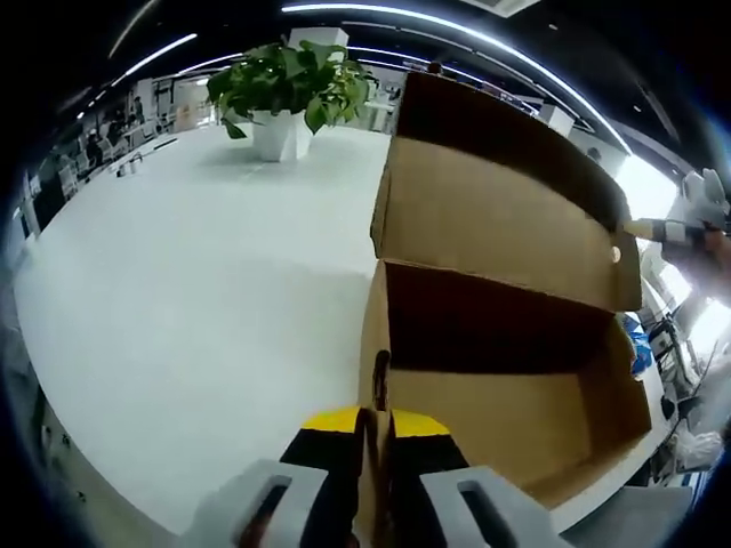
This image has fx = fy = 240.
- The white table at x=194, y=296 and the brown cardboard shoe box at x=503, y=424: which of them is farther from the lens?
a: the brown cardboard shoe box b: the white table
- b
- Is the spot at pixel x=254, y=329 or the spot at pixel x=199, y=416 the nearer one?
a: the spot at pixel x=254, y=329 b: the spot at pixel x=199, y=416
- b
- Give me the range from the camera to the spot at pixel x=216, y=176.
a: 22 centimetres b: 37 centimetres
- b
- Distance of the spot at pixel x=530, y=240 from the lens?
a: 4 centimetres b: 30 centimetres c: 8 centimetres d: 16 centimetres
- d
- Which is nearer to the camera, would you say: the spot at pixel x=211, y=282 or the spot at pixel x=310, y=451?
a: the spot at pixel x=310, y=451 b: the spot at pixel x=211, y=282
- a
